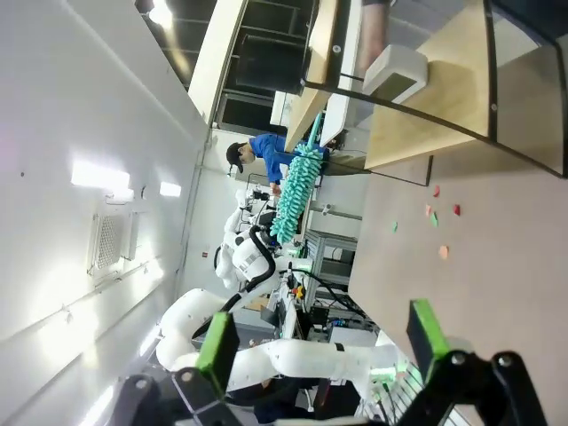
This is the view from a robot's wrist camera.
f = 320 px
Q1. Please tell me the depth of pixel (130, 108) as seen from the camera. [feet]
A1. 8.8 ft

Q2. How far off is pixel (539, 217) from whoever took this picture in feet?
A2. 1.1 ft

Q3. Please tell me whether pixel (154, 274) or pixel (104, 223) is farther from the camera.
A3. pixel (154, 274)

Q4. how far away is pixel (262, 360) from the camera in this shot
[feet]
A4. 2.7 ft

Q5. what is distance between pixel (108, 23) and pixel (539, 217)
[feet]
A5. 8.6 ft

